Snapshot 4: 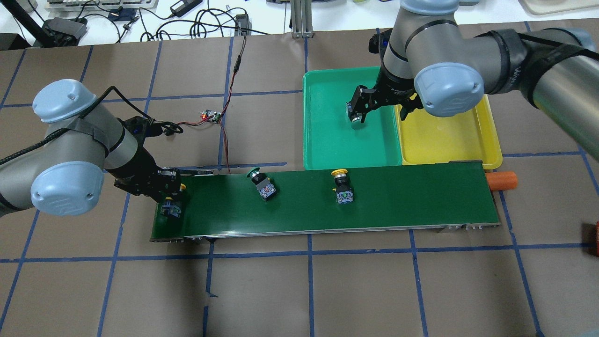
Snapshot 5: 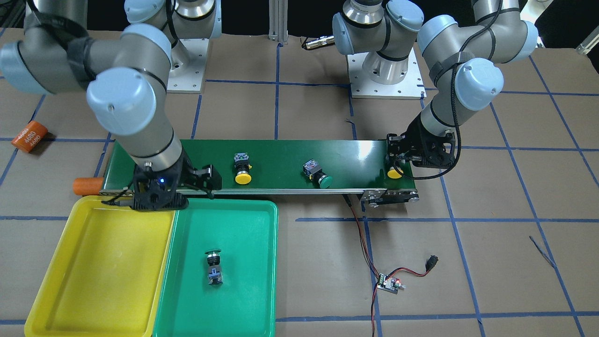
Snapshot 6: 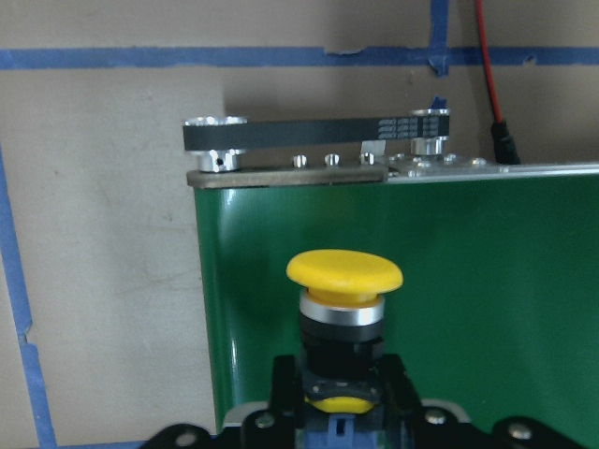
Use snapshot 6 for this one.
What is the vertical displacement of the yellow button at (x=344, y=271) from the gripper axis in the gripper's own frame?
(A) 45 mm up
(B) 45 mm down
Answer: A
